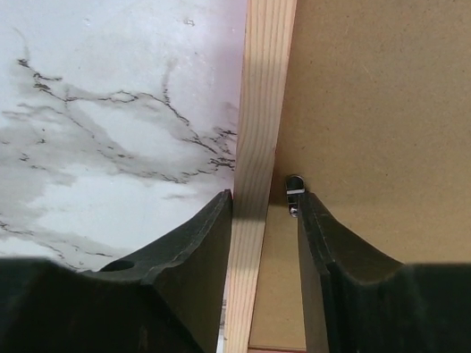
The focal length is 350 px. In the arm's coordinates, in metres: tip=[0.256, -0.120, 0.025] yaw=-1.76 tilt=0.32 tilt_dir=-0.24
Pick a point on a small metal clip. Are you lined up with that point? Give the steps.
Small metal clip: at (293, 183)
Spot straight below the gripper: (268, 200)
Gap right in the image ≈ 0.011 m
Gap up in the image ≈ 0.005 m
Image right, in the arm's axes = (cos(yaw), sin(yaw)) = (cos(-1.76), sin(-1.76)) = (-0.188, -0.982)
Image up, in the arm's axes = (-sin(yaw), cos(yaw)) = (0.982, -0.188)
Move = gap right · image right + gap up · image up = 0.011 · (-0.188, -0.982) + 0.005 · (0.982, -0.188) = (0.003, -0.012) m
New position = tip + move = (0.256, -0.120) + (0.003, -0.012) = (0.259, -0.132) m
Distance to move = √(0.003² + (-0.012)²) = 0.012 m
Lined up (within 0.02 m)? 0.012 < 0.02, so yes
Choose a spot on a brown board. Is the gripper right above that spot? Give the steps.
Brown board: at (424, 121)
Spot straight below the gripper: (268, 200)
Gap right in the image ≈ 0.062 m
Gap up in the image ≈ 0.034 m
Image right, in the arm's axes = (cos(yaw), sin(yaw)) = (cos(-1.76), sin(-1.76)) = (-0.188, -0.982)
Image up, in the arm's axes = (-sin(yaw), cos(yaw)) = (0.982, -0.188)
Move = gap right · image right + gap up · image up = 0.062 · (-0.188, -0.982) + 0.034 · (0.982, -0.188) = (0.022, -0.067) m
New position = tip + move = (0.256, -0.120) + (0.022, -0.067) = (0.278, -0.187) m
Distance to move = √(0.022² + (-0.067)²) = 0.071 m
Lined up (within 0.02 m)? 0.071 ≥ 0.02, so no
